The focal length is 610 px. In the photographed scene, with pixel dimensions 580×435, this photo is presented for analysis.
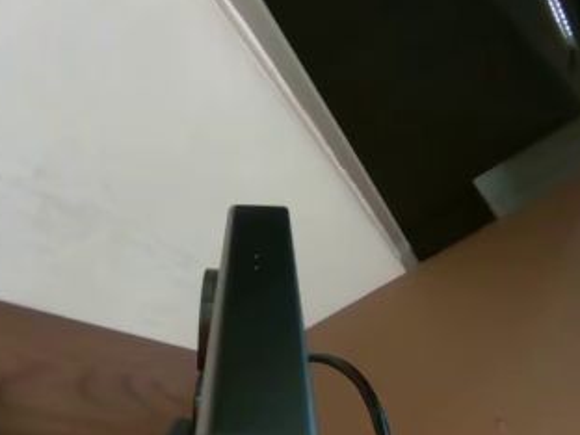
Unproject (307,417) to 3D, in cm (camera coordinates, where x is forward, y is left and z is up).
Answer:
(7.2, -0.2, -2.4)

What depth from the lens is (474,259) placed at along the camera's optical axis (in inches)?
42.96

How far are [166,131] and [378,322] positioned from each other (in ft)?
2.340

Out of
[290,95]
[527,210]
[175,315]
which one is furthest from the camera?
[527,210]

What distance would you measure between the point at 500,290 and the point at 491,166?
0.222 meters

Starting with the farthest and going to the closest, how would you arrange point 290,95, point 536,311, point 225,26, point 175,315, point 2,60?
1. point 536,311
2. point 175,315
3. point 290,95
4. point 225,26
5. point 2,60

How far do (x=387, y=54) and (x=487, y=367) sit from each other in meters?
0.600

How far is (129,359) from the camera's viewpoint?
78.4cm

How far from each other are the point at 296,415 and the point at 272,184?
1.962 ft

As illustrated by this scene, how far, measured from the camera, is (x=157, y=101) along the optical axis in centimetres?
47.1

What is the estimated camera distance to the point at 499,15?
0.674 metres

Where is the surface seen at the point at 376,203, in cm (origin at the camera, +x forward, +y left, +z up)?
(86.7, -12.0, 1.9)

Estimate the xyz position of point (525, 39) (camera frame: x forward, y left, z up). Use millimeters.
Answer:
(735, -274, 208)

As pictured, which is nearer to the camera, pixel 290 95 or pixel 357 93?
pixel 290 95

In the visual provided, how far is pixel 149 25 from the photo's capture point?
0.406m

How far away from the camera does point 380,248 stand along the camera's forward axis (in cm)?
98.6

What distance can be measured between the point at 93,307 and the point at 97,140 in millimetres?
302

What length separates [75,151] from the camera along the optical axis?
474mm

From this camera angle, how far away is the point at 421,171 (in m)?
0.869

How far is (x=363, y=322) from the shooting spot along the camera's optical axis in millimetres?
1124

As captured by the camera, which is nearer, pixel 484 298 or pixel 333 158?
pixel 333 158

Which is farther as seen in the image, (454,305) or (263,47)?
(454,305)

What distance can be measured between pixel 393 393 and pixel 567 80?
0.563 m
